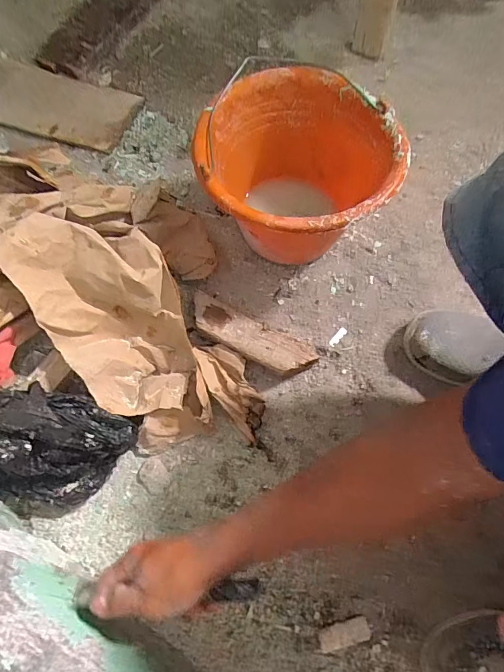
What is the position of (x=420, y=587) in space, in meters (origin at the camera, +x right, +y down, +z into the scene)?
(0.200, 0.298, 0.473)

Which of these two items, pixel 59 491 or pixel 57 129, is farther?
pixel 57 129

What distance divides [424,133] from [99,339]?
2.015 ft

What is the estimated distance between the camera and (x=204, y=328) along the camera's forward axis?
1.764 feet

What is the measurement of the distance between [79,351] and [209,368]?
0.533 ft

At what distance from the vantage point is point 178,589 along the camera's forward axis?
0.339 meters

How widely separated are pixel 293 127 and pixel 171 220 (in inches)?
8.61

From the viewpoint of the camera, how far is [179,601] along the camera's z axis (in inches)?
13.30

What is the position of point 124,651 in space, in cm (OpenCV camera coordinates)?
(-12.2, 30.2, 38.1)

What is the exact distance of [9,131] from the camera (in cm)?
70.2

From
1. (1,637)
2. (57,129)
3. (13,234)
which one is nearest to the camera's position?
(1,637)

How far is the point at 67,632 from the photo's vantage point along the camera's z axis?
350mm

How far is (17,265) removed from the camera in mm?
432

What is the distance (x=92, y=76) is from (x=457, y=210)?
742mm

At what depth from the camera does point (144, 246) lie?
0.477m

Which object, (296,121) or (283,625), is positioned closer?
(283,625)

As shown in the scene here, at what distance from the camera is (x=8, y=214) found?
0.500 m

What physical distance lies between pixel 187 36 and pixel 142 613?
94.7 centimetres

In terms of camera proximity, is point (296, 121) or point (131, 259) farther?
point (296, 121)

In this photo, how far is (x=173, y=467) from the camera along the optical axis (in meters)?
0.517

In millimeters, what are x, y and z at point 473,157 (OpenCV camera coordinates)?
(371, -298, 668)

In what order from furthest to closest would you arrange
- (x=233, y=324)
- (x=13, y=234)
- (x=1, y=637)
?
(x=233, y=324)
(x=13, y=234)
(x=1, y=637)

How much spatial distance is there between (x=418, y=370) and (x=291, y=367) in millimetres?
183
